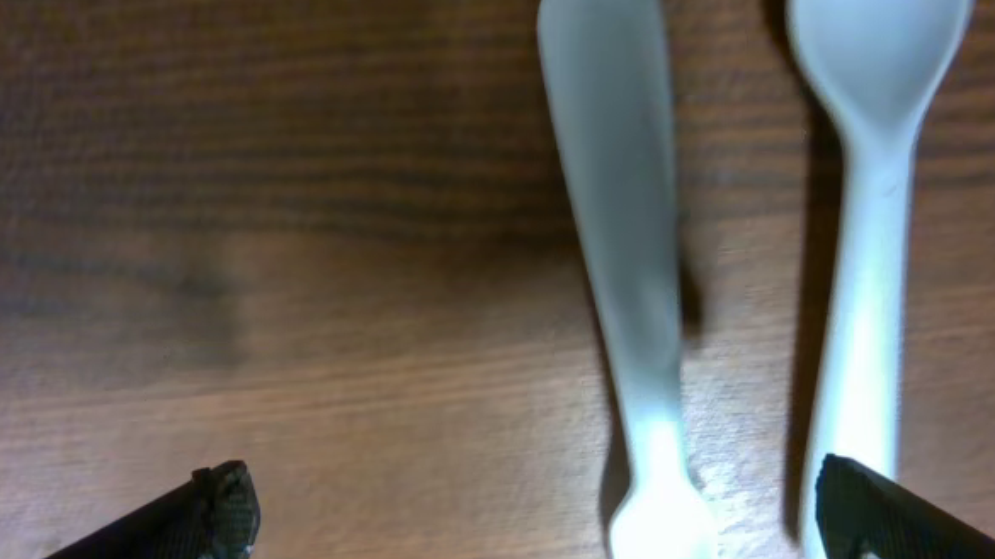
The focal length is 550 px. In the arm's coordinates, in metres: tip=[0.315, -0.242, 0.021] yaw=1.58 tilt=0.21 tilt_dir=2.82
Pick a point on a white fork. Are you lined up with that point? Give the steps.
White fork: at (601, 21)
Where the gripper would land: (513, 413)
Offset right in the image ≈ 0.016 m
Offset up in the image ≈ 0.080 m
Image right, in the arm's axes = (cos(yaw), sin(yaw)) = (cos(1.58), sin(1.58)) = (-0.009, 1.000)
Image up, in the arm's axes = (-sin(yaw), cos(yaw)) = (-1.000, -0.009)
Move = offset right · image right + offset up · image up = 0.016 · (-0.009, 1.000) + 0.080 · (-1.000, -0.009) = (-0.080, 0.015) m
New position = tip + move = (0.315, -0.242) + (-0.080, 0.015) = (0.235, -0.227) m
Length of the move = √((-0.080)² + 0.015²) = 0.081 m
Lined up (within 0.02 m)? 0.081 ≥ 0.02, so no
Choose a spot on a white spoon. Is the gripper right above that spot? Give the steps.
White spoon: at (876, 34)
Where the gripper would land: (513, 413)
Offset right in the image ≈ 0.066 m
Offset up in the image ≈ 0.078 m
Image right, in the arm's axes = (cos(yaw), sin(yaw)) = (cos(1.58), sin(1.58)) = (-0.009, 1.000)
Image up, in the arm's axes = (-sin(yaw), cos(yaw)) = (-1.000, -0.009)
Move = offset right · image right + offset up · image up = 0.066 · (-0.009, 1.000) + 0.078 · (-1.000, -0.009) = (-0.079, 0.065) m
New position = tip + move = (0.315, -0.242) + (-0.079, 0.065) = (0.236, -0.177) m
Length of the move = √((-0.079)² + 0.065²) = 0.102 m
Lined up (within 0.02 m)? 0.102 ≥ 0.02, so no
